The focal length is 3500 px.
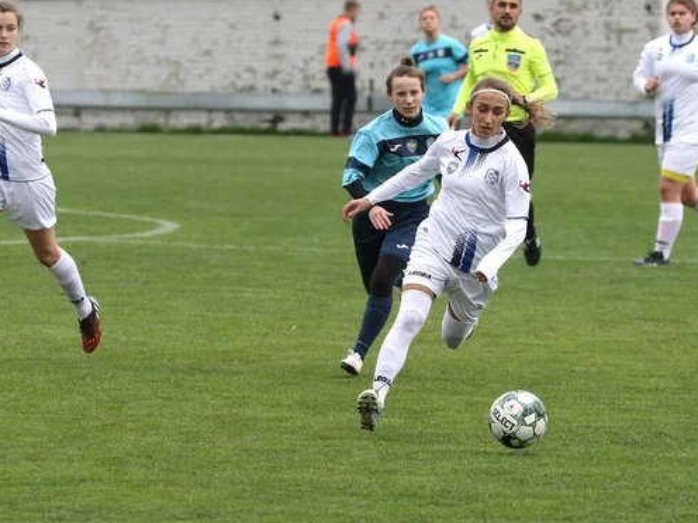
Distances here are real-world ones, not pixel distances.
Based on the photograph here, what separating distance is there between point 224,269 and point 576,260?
375 cm

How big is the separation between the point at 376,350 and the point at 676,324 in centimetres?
294

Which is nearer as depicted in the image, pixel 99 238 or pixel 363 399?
pixel 363 399

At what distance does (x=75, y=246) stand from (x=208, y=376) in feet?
42.8

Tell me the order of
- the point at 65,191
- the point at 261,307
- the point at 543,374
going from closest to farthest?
the point at 543,374
the point at 261,307
the point at 65,191

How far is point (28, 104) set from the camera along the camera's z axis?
63.6 feet

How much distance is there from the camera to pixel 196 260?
2993 cm

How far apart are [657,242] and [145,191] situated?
13557 mm

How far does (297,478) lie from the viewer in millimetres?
13557

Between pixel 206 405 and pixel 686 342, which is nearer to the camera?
pixel 206 405

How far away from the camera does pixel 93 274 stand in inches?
1090

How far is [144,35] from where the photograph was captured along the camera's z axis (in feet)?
246

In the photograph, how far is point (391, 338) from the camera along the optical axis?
1628cm

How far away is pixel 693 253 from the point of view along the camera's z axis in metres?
32.6

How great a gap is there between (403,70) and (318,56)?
53414 mm

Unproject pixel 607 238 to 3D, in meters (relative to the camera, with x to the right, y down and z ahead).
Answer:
(2.56, -0.23, 34.65)

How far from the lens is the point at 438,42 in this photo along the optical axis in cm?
4530

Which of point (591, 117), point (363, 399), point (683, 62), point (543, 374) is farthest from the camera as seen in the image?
point (591, 117)

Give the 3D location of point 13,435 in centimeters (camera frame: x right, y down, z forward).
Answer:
(-145, 75, 1511)

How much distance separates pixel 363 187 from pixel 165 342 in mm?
2100

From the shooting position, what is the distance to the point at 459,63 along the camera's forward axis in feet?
148

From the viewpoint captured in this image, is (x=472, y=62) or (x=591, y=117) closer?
(x=472, y=62)

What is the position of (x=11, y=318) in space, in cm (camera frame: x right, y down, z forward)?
(-221, 37, 2294)
